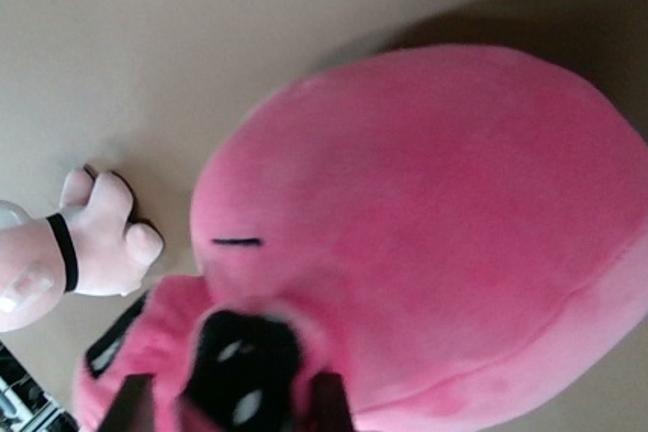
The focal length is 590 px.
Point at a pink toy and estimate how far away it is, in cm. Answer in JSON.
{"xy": [445, 216], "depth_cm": 16.5}
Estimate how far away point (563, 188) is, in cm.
16.8
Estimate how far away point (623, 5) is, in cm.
20.3
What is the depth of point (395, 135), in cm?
17.8
